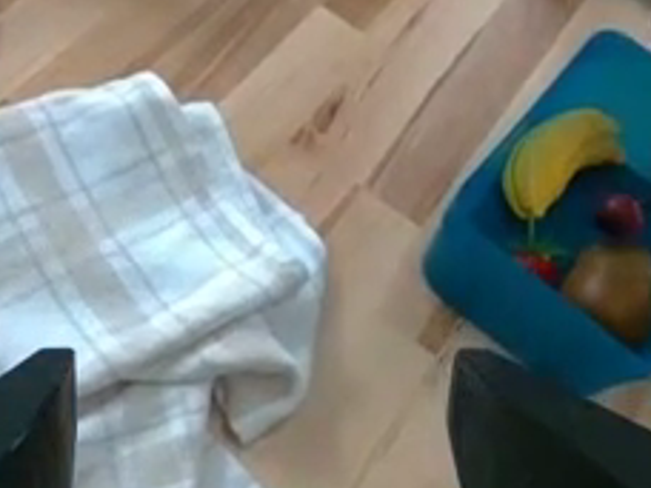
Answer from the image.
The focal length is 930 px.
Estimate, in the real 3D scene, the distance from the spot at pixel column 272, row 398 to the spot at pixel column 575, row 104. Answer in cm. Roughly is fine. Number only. 27
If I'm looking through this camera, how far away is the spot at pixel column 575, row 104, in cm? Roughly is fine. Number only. 57
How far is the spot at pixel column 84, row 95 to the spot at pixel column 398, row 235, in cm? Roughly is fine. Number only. 19
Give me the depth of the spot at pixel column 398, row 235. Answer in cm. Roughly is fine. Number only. 52
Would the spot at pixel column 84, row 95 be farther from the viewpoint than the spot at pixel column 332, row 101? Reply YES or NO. NO.
